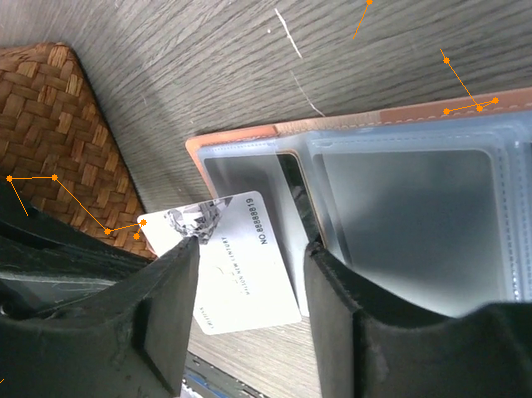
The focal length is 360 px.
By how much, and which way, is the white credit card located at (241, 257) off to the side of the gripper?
0.004 m to the left
